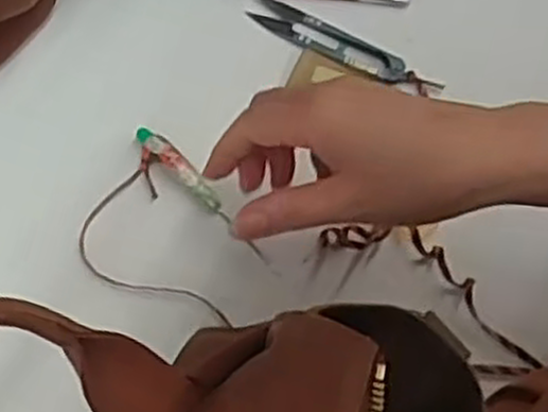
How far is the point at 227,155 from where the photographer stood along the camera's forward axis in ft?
1.41

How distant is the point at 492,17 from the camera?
1.949 feet

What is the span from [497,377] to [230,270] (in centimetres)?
14.9

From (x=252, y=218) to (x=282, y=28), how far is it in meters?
0.19

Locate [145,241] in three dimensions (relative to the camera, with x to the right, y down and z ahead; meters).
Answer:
(-0.074, 0.021, 0.484)

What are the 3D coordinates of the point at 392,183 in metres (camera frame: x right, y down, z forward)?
(0.049, -0.010, 0.385)

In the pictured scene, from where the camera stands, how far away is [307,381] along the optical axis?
0.968ft

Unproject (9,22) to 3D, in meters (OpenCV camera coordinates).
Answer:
(-0.159, -0.111, 0.484)

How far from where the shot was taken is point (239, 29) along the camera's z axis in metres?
0.55

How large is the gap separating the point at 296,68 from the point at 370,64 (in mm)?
45

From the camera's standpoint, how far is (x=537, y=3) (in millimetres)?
608

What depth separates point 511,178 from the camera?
38.0 cm

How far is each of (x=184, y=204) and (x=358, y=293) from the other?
110mm

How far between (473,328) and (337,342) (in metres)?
0.22

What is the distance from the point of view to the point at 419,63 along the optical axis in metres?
0.56

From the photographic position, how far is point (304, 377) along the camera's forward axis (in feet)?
0.97

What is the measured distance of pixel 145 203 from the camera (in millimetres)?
488
